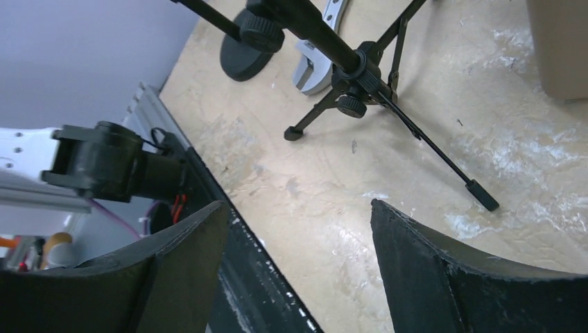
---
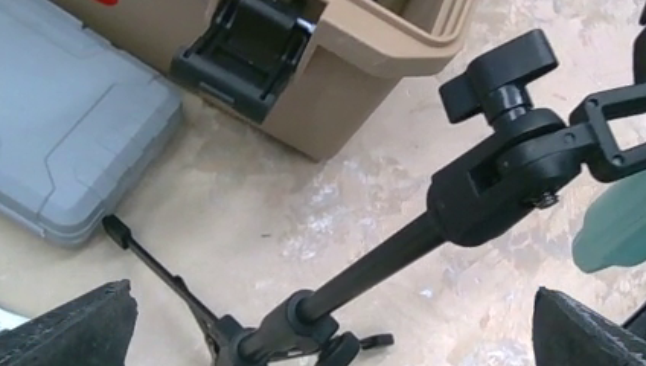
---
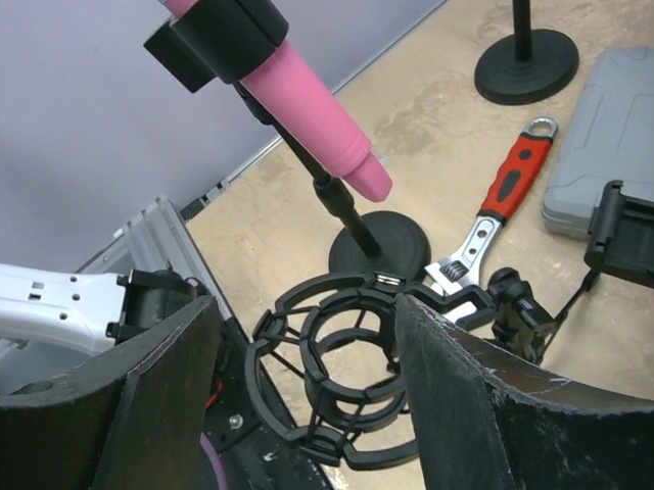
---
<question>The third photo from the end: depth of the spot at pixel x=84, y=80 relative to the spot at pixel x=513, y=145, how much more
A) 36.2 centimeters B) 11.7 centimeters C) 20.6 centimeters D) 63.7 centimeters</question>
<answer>A)</answer>
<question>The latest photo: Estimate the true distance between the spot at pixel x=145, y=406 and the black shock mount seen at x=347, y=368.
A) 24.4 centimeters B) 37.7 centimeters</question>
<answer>B)</answer>
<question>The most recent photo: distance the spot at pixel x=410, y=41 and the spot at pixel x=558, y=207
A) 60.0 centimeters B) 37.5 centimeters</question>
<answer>B)</answer>
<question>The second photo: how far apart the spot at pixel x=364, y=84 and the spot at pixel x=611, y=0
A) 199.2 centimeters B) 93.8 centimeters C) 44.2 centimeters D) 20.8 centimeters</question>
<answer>C)</answer>
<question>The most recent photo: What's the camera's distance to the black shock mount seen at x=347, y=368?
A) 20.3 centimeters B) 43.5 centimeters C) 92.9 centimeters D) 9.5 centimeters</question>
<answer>B)</answer>
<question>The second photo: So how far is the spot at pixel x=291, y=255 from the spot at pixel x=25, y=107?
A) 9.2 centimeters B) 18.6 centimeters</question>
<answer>B)</answer>
